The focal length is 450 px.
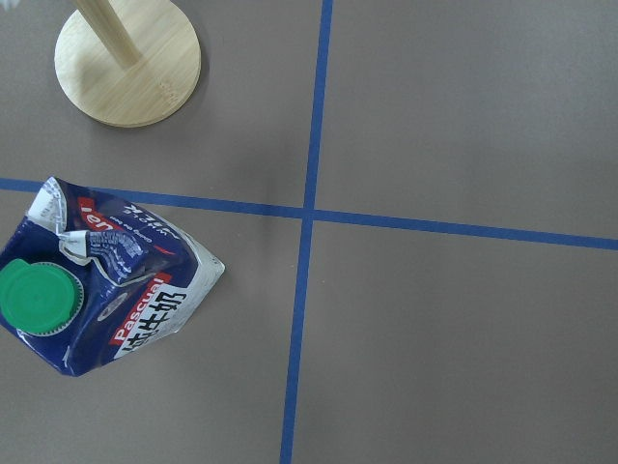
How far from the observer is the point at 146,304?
9.82 inches

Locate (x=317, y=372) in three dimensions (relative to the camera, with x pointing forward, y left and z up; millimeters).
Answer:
(393, -7, -121)

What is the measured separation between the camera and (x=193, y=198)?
401 mm

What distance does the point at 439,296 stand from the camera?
16.05 inches

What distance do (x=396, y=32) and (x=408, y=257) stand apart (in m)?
0.22

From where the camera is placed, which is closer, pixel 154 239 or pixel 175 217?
pixel 154 239

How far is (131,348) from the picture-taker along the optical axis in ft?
0.86

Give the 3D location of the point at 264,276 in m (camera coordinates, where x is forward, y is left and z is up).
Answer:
(0.398, 0.040, -0.037)

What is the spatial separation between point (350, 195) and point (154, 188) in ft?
0.57

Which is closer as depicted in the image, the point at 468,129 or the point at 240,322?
the point at 240,322

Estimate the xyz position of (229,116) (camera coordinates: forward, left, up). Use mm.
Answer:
(410, 73, 108)

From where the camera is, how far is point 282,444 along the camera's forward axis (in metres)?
0.39

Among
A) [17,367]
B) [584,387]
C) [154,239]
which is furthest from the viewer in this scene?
[584,387]

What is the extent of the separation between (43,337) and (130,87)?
0.26 meters

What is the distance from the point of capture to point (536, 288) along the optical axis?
414 mm

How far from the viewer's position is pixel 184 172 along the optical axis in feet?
1.32

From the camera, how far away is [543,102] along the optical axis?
43.3cm

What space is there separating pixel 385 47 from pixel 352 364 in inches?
11.66

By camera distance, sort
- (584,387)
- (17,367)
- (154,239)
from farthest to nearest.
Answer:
1. (584,387)
2. (17,367)
3. (154,239)

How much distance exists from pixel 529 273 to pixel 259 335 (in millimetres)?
254

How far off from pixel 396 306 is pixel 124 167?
273mm

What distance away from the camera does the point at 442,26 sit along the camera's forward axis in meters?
0.43

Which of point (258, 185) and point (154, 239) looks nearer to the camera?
point (154, 239)
